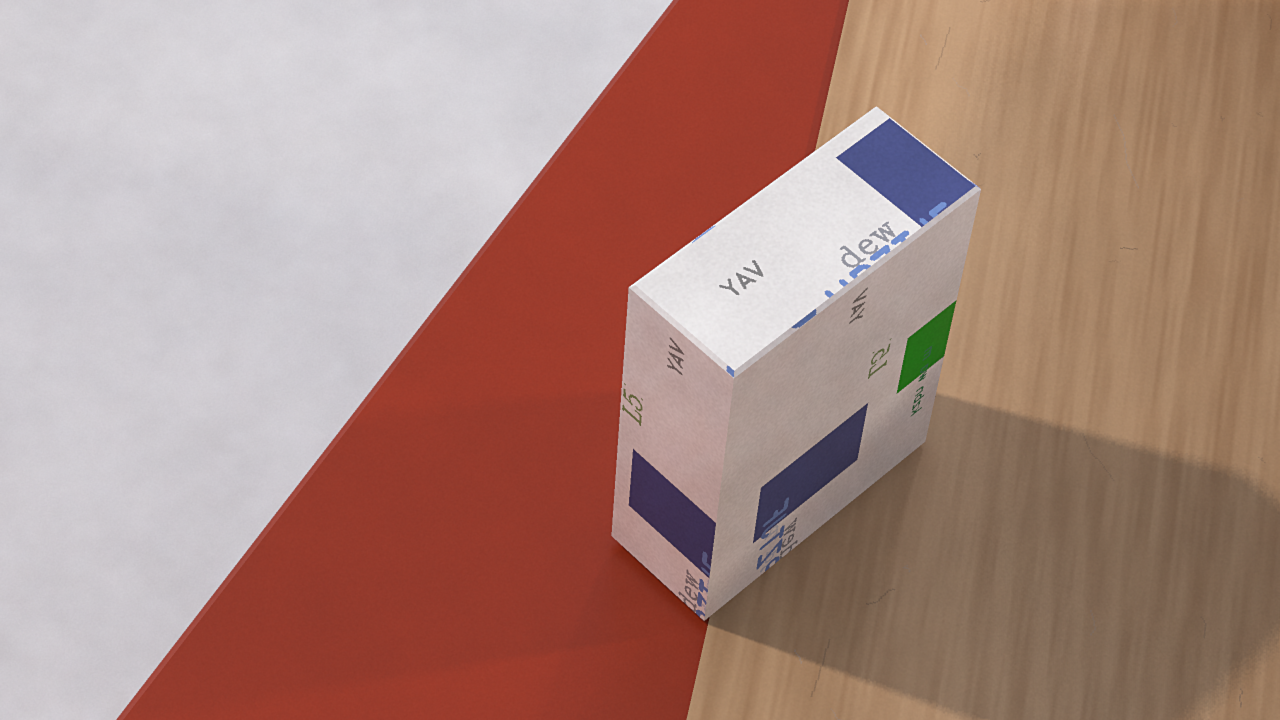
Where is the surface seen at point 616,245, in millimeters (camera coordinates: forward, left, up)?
(637, 5, 25)

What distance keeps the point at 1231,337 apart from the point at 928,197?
0.120 m

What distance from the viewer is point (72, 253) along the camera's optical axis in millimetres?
1531

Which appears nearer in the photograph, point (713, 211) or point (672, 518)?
point (672, 518)

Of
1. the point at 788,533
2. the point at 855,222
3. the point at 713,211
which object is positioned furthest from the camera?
the point at 713,211

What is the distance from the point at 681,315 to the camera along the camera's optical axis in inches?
20.45

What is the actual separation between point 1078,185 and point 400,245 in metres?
0.920

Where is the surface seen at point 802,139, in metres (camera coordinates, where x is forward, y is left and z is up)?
(0.658, -0.036, 0.050)

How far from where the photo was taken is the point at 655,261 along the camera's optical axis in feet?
2.085

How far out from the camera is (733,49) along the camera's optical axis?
2.206 feet

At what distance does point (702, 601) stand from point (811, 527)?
0.099ft

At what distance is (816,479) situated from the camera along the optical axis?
0.575 meters

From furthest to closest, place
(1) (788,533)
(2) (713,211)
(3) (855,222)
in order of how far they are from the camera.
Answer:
(2) (713,211) > (1) (788,533) > (3) (855,222)

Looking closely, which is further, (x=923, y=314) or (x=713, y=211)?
(x=713, y=211)

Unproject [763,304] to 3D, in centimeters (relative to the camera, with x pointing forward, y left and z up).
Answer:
(52.2, -2.2, 1.0)

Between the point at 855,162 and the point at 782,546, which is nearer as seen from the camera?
the point at 855,162

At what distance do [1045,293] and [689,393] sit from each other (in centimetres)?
13.2

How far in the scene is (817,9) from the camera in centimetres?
68.1

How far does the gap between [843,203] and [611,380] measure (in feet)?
0.319

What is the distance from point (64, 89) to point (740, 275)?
3.703ft

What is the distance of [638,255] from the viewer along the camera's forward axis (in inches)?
25.05

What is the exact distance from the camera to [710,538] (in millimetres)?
557

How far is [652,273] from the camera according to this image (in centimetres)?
52.5
